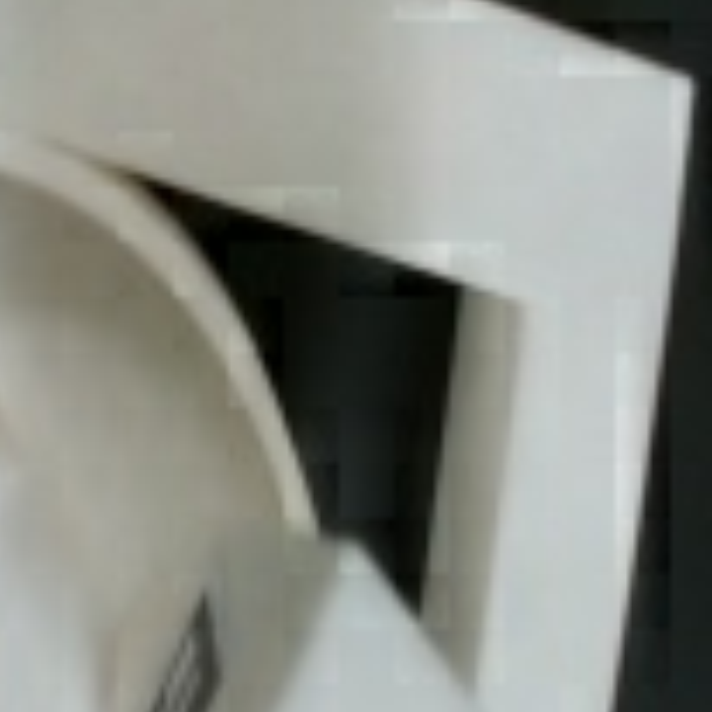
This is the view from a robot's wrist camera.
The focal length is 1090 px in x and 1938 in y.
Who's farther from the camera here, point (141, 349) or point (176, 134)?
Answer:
Point (141, 349)
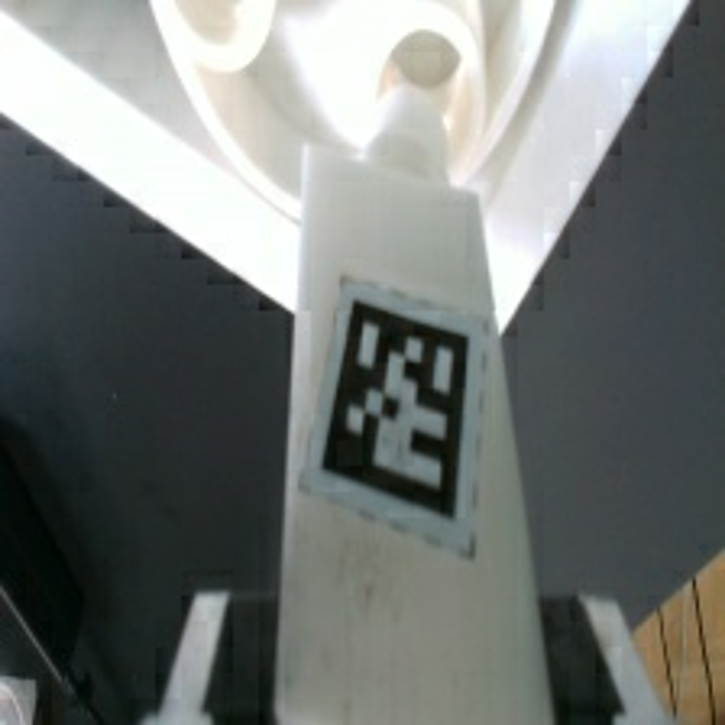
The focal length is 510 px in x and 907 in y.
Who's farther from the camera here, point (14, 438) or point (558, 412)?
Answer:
Point (14, 438)
